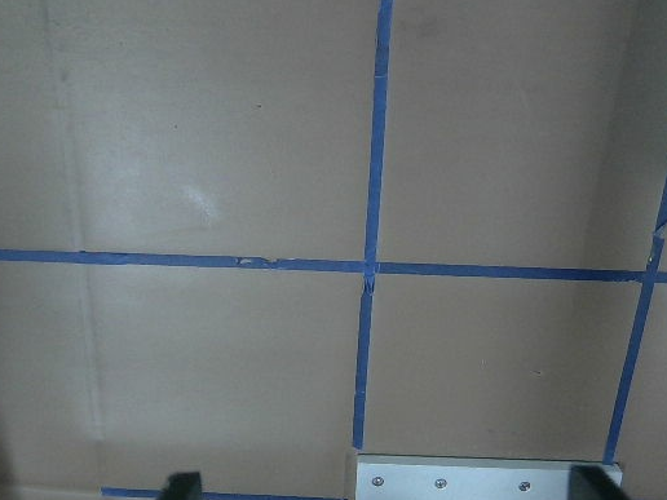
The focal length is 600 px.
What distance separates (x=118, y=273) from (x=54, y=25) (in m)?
0.200

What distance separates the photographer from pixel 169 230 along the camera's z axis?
501mm

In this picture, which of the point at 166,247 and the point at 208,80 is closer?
the point at 208,80

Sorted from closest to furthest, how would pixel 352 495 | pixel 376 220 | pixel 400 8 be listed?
1. pixel 400 8
2. pixel 376 220
3. pixel 352 495

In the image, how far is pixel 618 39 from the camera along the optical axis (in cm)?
44.1

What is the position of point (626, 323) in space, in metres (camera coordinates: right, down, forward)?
(0.254, 0.064, 0.514)

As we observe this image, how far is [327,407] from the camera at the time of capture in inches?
21.67

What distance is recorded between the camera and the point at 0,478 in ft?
1.932

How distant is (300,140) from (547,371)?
0.298 m

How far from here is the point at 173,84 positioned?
0.462 meters

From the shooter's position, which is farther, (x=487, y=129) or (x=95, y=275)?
(x=95, y=275)

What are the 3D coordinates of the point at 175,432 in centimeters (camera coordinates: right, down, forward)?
(-15.0, 17.3, 56.4)

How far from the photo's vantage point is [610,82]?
17.74 inches

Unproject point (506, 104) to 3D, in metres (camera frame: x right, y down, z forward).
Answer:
(0.132, -0.112, 0.459)

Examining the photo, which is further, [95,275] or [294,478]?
[294,478]

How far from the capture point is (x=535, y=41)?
0.444 metres

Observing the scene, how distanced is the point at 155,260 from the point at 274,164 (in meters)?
0.133

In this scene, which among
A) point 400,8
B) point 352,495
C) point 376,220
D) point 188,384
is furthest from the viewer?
point 352,495

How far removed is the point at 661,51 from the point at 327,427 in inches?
16.42

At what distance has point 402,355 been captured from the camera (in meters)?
0.531

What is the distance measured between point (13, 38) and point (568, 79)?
42.0 cm

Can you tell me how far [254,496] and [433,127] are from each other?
1.288ft

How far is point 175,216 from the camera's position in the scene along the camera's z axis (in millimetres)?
496
